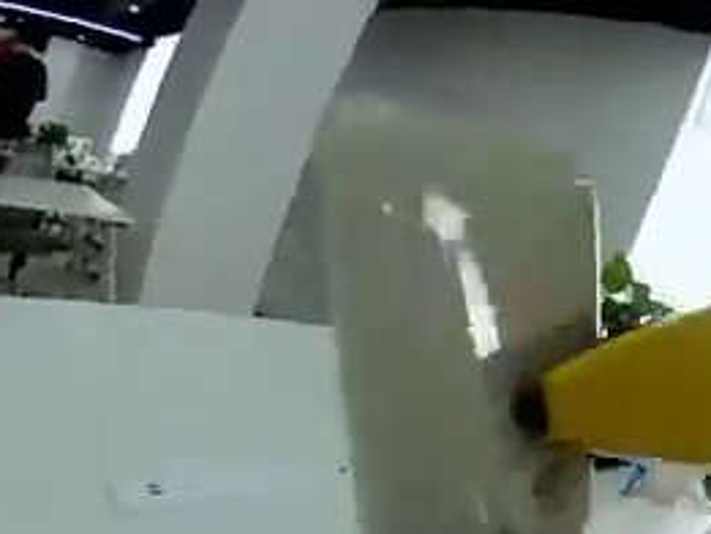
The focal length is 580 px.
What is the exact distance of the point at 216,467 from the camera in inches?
21.07

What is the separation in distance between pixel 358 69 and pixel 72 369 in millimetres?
3545

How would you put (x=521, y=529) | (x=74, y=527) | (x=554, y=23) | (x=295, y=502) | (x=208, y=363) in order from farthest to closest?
1. (x=554, y=23)
2. (x=208, y=363)
3. (x=295, y=502)
4. (x=74, y=527)
5. (x=521, y=529)

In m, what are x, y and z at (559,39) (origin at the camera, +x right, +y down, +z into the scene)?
(1.005, -1.291, 2.821)

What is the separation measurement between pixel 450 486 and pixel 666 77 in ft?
9.39

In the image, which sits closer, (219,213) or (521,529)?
(521,529)

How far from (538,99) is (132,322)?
2.50 m

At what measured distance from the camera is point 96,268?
3257 mm

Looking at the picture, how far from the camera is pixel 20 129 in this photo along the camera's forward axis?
3552mm

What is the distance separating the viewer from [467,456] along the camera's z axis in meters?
0.07

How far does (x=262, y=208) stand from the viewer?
9.410 ft

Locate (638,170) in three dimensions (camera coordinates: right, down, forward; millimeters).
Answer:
(1253, -507, 2406)

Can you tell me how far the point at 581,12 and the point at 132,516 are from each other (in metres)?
3.15

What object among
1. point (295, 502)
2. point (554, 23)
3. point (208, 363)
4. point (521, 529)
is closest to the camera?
point (521, 529)

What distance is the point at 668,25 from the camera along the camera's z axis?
2.40 m

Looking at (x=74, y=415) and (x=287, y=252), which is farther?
(x=287, y=252)

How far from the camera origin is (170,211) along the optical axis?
8.517 ft

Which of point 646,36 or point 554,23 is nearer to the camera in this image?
point 646,36

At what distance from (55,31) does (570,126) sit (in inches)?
205.57

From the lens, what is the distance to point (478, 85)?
3153 mm

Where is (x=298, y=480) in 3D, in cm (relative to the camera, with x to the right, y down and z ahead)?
(-6.1, 20.7, 54.0)

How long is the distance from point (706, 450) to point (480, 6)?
12.034 feet

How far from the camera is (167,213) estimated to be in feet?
8.51
